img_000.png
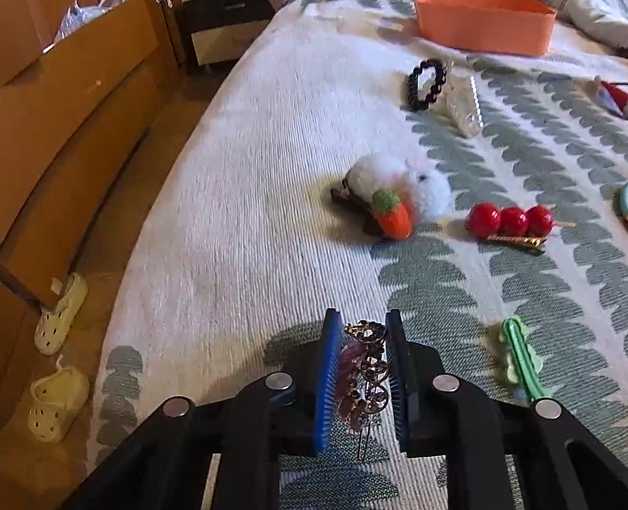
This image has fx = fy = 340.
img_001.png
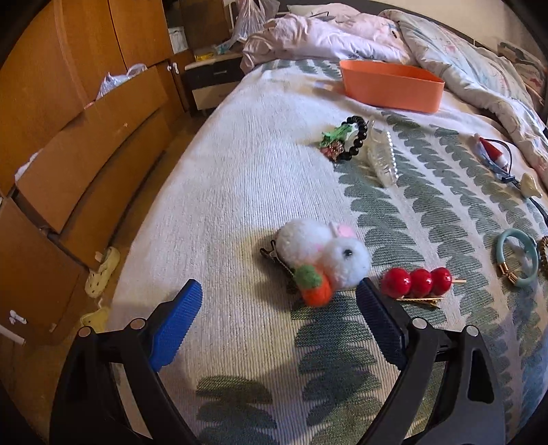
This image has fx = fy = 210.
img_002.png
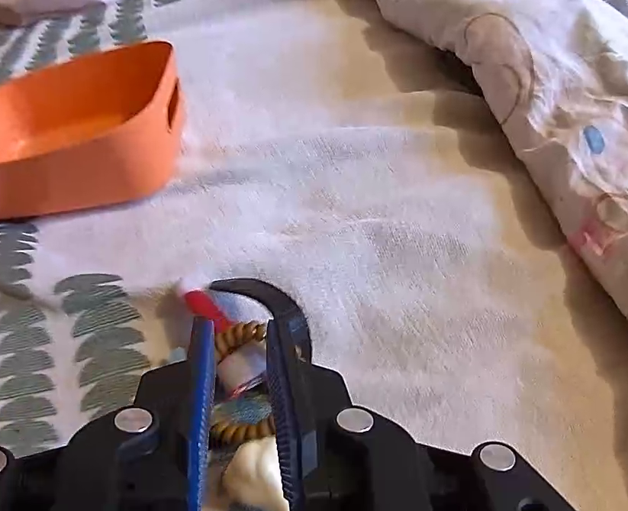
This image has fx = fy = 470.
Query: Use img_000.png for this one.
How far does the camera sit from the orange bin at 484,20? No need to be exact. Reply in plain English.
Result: It's roughly 298 millimeters from the lens.
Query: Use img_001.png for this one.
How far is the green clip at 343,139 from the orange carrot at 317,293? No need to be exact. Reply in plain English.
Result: Somewhere around 182 millimeters.
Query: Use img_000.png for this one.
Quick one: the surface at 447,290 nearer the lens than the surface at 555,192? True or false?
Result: True
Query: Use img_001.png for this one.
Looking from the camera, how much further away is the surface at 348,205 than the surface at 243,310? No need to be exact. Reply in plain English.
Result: Roughly 48 millimeters farther from the camera.
